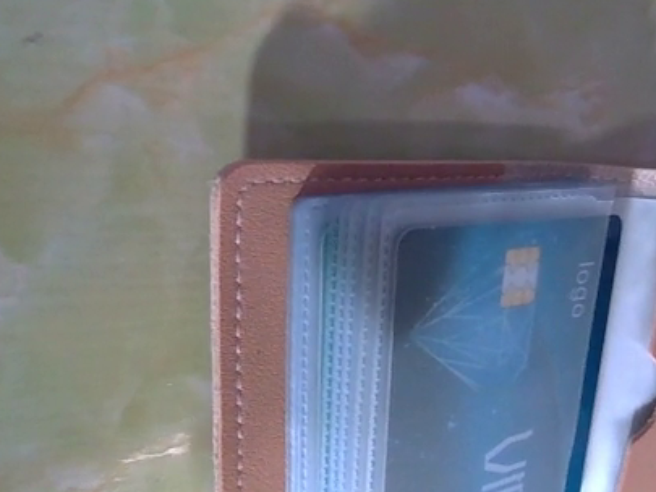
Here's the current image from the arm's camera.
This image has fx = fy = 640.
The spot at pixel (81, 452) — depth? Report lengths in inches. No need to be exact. 4 in.
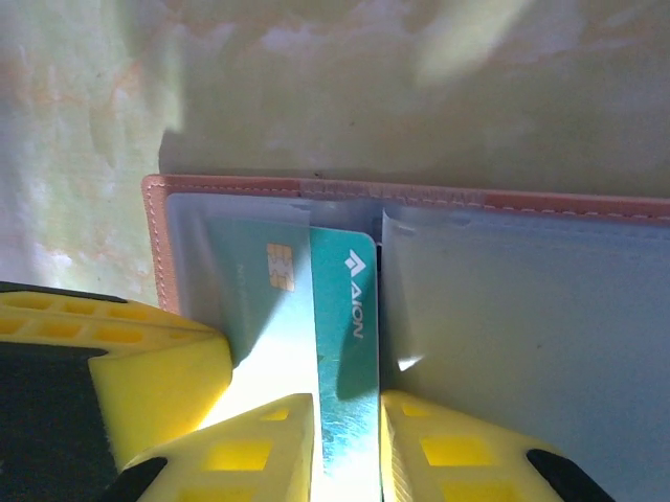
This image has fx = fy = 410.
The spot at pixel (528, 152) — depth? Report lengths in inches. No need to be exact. 3 in.
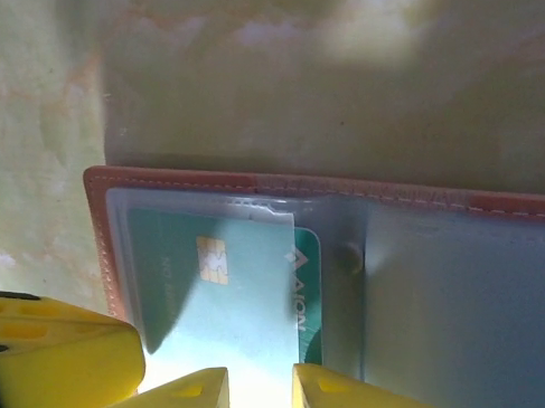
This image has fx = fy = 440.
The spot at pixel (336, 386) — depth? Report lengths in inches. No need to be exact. 3 in.
